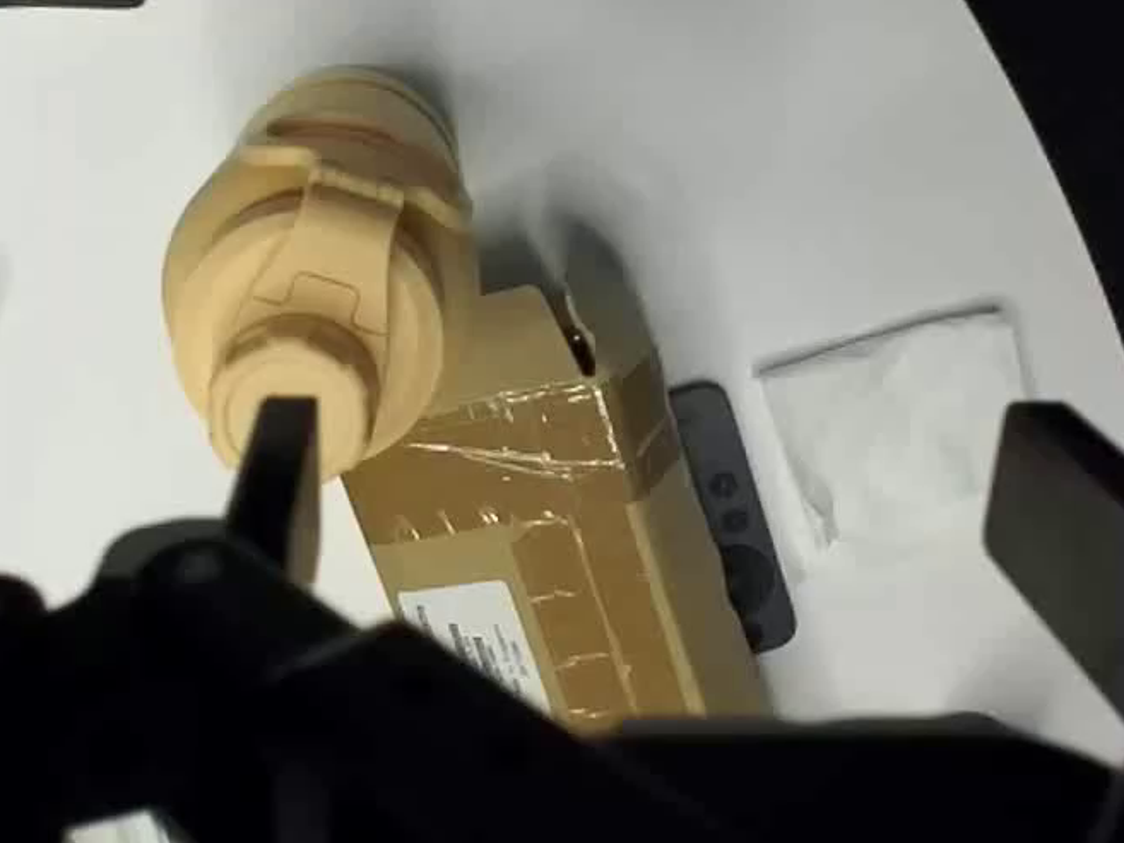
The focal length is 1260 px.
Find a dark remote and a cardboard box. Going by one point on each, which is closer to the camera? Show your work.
Dark remote: pixel (712, 443), depth: about 56.5 cm
Cardboard box: pixel (529, 506), depth: about 50.2 cm
Compare the depths: 50.2 < 56.5
Answer: cardboard box
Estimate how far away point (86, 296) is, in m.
0.557
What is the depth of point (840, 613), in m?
0.600
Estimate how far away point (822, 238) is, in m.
0.545
